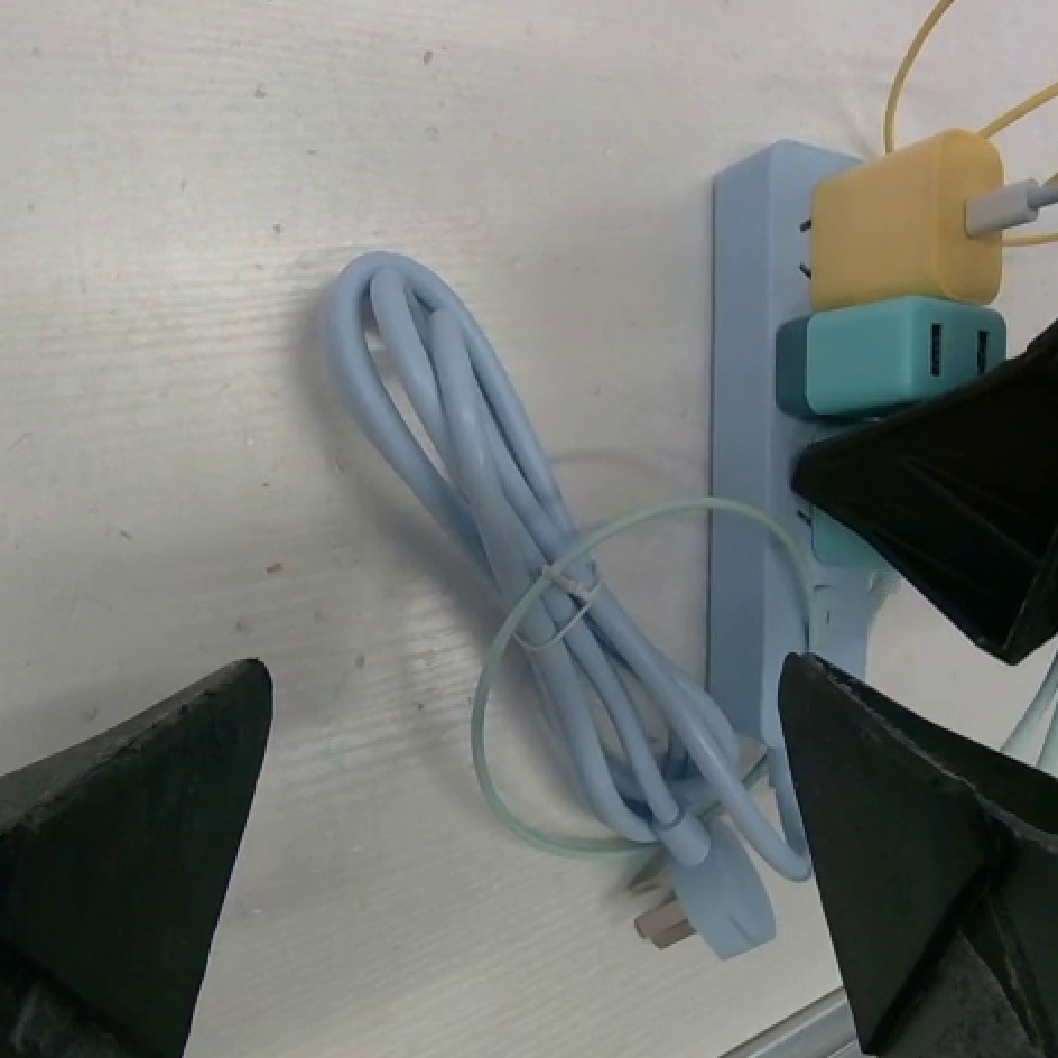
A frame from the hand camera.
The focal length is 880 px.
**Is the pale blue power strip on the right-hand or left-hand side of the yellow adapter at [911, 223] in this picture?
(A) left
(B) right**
(A) left

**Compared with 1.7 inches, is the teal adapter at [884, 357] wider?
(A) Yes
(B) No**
(B) No

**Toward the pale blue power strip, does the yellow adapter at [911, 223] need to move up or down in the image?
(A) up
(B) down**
(B) down

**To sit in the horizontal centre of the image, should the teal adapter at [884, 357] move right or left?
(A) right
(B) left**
(B) left

